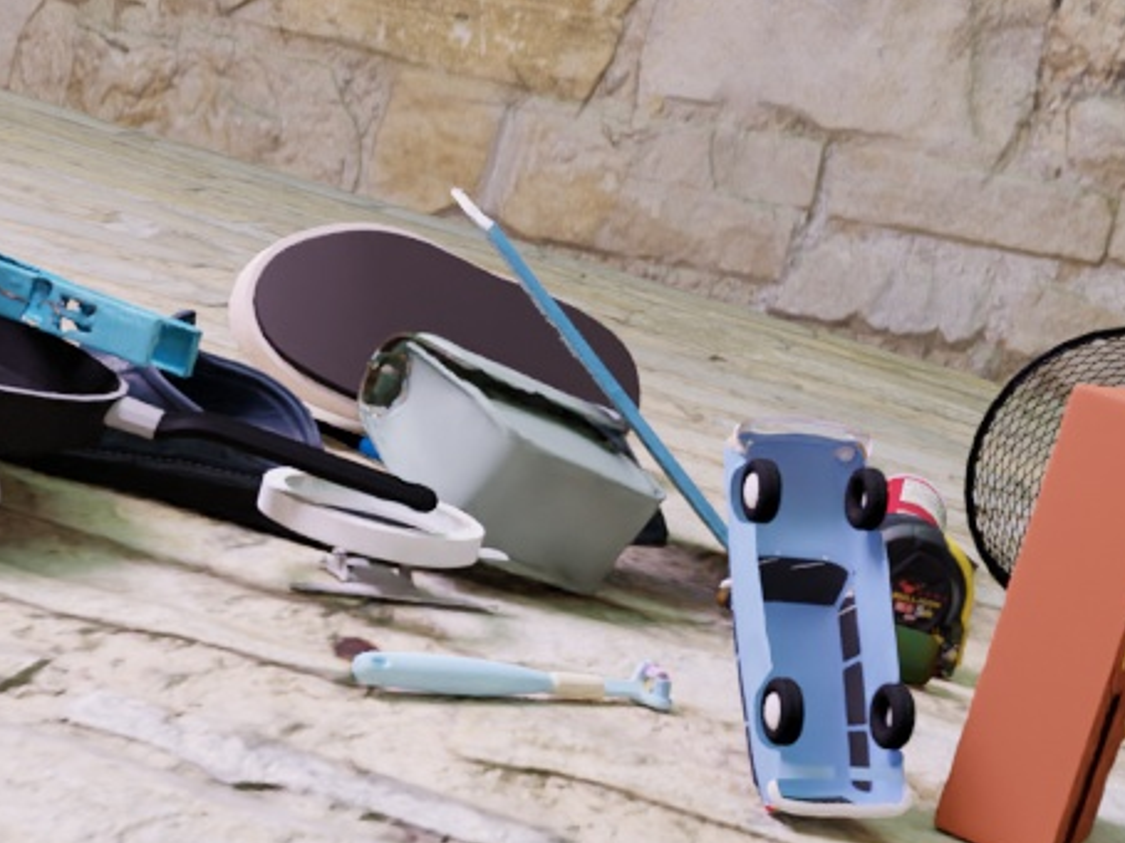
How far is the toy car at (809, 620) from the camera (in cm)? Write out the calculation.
Edge pixels: (794, 426), (842, 817)
Physical size across the line of sight ~ 14.4 cm
Size in pixels = sqrt((842 - 794)**2 + (817 - 426)**2) = 394 px
Focal length ~ 2270 px
Depth = focal length * physical size / size in pixels = 2270 * 14.4 / 394 = 83.0 cm
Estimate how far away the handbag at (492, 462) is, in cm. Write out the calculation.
Edge pixels: (358, 390), (660, 518)
Physical size across the line of sight ~ 15.0 cm
Size in pixels = sqrt((660 - 358)**2 + (518 - 390)**2) = 328 px
Depth = focal length * physical size / size in pixels = 2270 * 15.0 / 328 = 103.8 cm
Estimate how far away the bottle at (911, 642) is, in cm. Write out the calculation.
Edge pixels: (717, 583), (944, 673)
Physical size across the line of sight ~ 11.5 cm
Size in pixels = sqrt((944 - 717)**2 + (673 - 583)**2) = 244 px
Depth = focal length * physical size / size in pixels = 2270 * 11.5 / 244 = 107.0 cm
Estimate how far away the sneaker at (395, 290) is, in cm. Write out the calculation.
Edge pixels: (242, 355), (592, 316)
Physical size across the line of sight ~ 20.6 cm
Size in pixels = sqrt((592 - 242)**2 + (355 - 316)**2) = 352 px
Depth = focal length * physical size / size in pixels = 2270 * 20.6 / 352 = 132.8 cm
